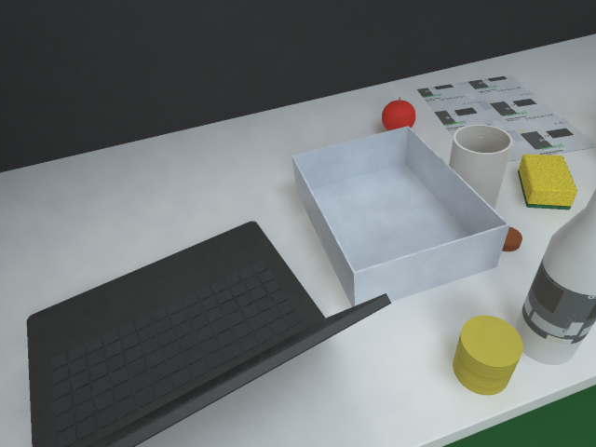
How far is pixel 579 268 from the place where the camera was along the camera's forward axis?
0.327 metres

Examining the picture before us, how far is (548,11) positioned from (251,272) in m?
0.915

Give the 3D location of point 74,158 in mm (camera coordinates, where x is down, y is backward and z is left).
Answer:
(-126, -828, 434)

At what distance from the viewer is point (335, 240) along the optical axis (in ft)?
1.582

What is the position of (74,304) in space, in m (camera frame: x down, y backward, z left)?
(0.102, -0.534, 0.280)

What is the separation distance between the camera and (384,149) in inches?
25.88

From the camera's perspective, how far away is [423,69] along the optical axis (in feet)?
3.050

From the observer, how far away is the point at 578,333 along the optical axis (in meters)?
0.375

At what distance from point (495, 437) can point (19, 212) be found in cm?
126.9

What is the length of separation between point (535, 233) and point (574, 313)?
0.215m

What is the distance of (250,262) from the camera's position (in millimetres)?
553

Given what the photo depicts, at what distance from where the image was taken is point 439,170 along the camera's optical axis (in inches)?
23.00

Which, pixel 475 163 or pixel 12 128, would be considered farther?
pixel 12 128

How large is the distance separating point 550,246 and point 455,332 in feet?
0.494

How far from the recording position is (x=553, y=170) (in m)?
0.584

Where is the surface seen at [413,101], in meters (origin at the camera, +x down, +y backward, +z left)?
(-0.253, -0.850, -0.238)

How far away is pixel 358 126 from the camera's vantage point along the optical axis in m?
0.800

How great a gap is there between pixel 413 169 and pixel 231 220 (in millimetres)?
300

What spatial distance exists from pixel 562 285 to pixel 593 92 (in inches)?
25.66
